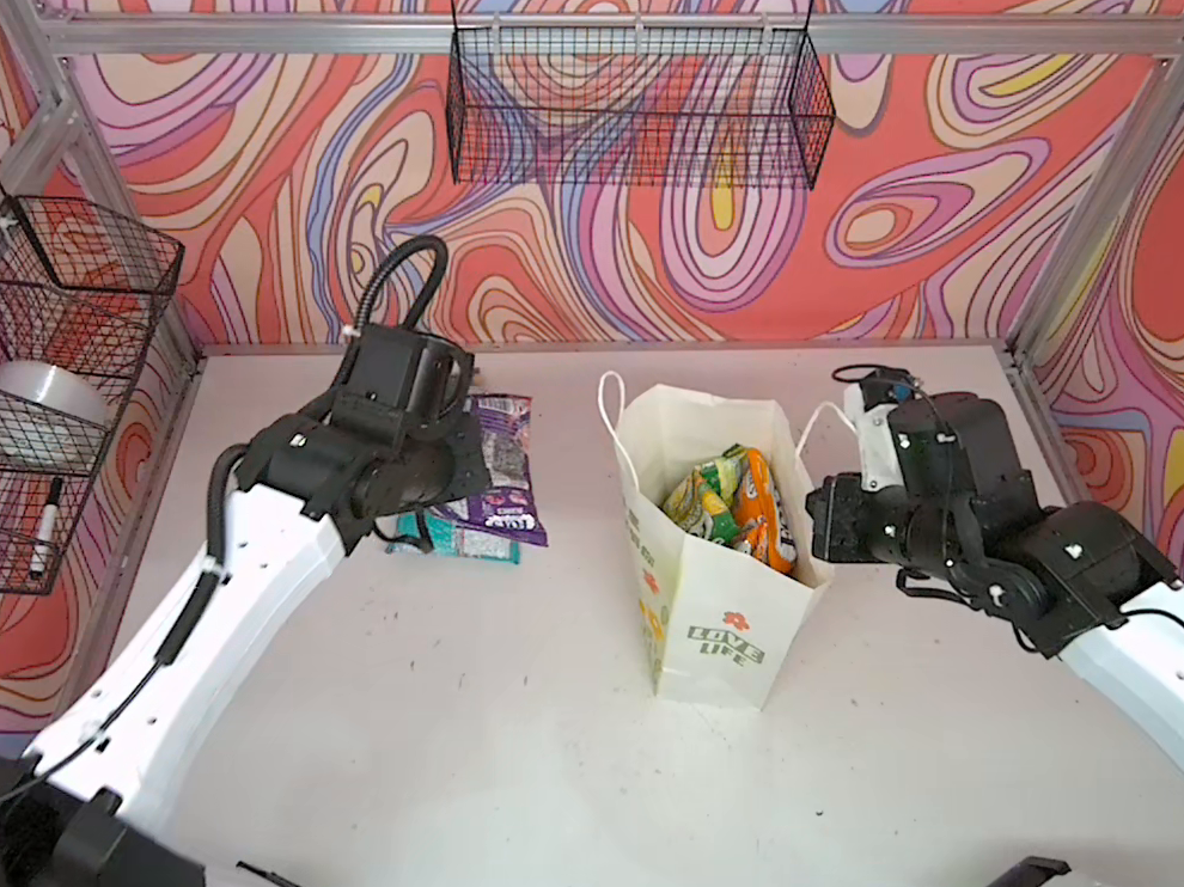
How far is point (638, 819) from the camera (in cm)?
83.9
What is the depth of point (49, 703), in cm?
94.6
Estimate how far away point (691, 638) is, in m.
0.827
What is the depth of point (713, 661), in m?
0.841
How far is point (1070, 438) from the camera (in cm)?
119.5
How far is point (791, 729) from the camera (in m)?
0.897
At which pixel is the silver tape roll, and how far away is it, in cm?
(52, 395), 74.9 cm
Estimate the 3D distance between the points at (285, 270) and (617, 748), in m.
0.748
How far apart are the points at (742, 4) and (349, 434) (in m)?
0.686
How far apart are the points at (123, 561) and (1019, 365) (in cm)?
124.4
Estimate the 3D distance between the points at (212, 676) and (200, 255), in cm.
84.7
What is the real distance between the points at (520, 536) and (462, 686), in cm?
24.0
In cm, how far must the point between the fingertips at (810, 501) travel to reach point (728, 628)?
14.2
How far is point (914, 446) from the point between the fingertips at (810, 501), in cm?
20.6
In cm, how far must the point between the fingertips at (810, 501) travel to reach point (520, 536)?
25.3
